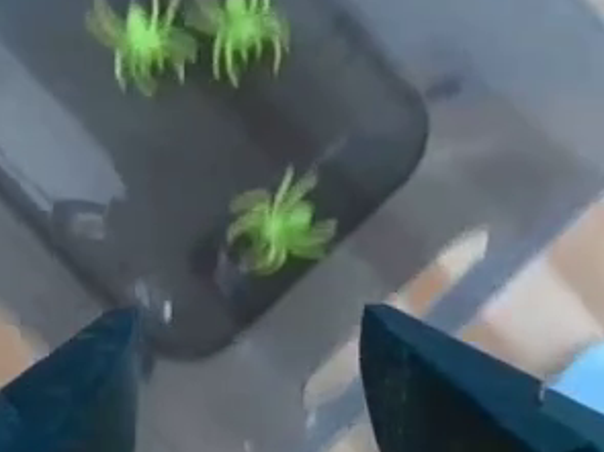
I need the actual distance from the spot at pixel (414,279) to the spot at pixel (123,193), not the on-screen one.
3.9 inches

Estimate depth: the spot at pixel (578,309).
9.5 inches

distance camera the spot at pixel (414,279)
9.0 inches

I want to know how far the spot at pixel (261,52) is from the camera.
8.2 inches

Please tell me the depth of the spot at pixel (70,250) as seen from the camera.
8.1 inches

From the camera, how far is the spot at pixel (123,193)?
8.1 inches

